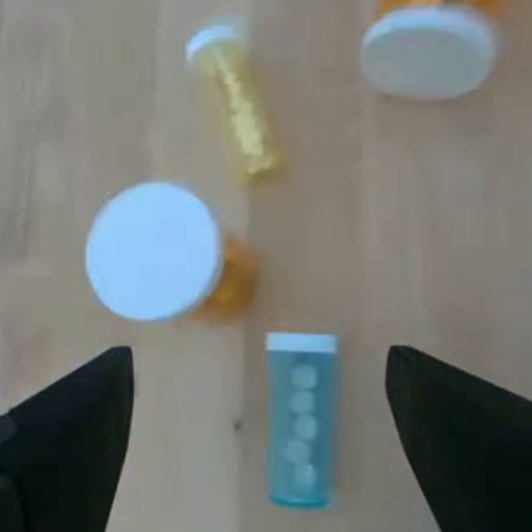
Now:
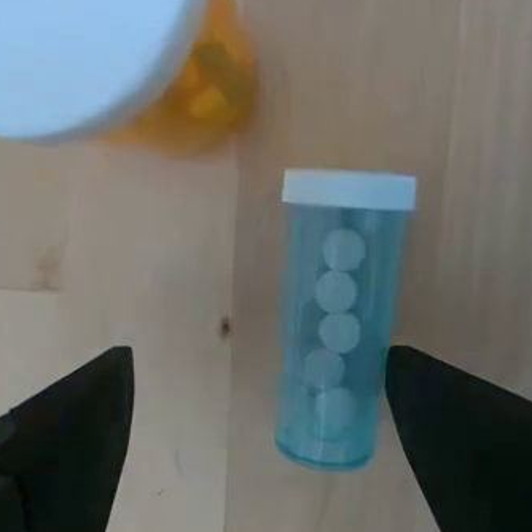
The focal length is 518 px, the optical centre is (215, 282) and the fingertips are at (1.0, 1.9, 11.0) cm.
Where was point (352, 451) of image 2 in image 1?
[315, 498]
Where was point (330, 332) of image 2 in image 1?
[300, 427]
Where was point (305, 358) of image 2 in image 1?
[286, 444]
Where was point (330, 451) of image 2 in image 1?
[303, 497]
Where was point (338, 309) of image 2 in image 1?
[304, 413]
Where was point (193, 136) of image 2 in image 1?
[218, 312]
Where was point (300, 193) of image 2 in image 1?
[276, 345]
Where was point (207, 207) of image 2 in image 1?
[226, 354]
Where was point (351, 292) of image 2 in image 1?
[311, 402]
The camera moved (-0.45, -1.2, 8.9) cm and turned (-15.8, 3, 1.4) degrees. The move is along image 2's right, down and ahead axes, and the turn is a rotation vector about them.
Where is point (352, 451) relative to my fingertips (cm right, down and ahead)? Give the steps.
Same point in image 1: (315, 498)
Lens distortion: small
Without the rotation = (315, 498) rotated by (15.8, -3, -1.4) degrees = (284, 341)
Disparity in y = 341 - 451 = -110 px
Pixels from centre = 341 - 282 = 59 px
Depth = (focal length * move down - pixels from centre * move ahead) / disparity = (518 * (-1.2) - 59 * 8.9) / (-110) = (-621.6 - 525.1) / (-110) = -1146.7 / (-110) = 10.4 cm
Right of the camera = (x - centre x) * depth / focal length = (352 - 215) * 10.4 / 518 = 2.8 cm
Down from the camera = (y - centre y) * depth / focal length = (451 - 282) * 10.4 / 518 = 3.4 cm
Offset = (right, down, depth) - fingertips = (2.8, 3.4, 10.4) - (1.0, 1.9, 11.0) = (1.8, 1.5, -0.6) cm
If I closed now, would that point be between the fingertips? maybe
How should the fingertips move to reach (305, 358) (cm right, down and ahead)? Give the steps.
Same point in image 1: (286, 444)
Lens distortion: small
Without the rotation = (286, 444) rotated by (15.8, -3, -1.4) degrees = (258, 294)
Disparity in y = 294 - 358 = -64 px
Pixels from centre = 294 - 282 = 12 px
Depth = (focal length * move down - pixels from centre * move ahead) / disparity = (518 * (-1.2) - 12 * 8.9) / (-64) = (-621.6 - 106.8) / (-64) = -728.4 / (-64) = 11.4 cm
Right of the camera = (x - centre x) * depth / focal length = (305 - 215) * 11.4 / 518 = 2.0 cm
Down from the camera = (y - centre y) * depth / focal length = (358 - 282) * 11.4 / 518 = 1.7 cm
Offset = (right, down, depth) - fingertips = (2.0, 1.7, 11.4) - (1.0, 1.9, 11.0) = (1.0, -0.2, 0.4) cm
If I closed now, would that point be between the fingertips? yes
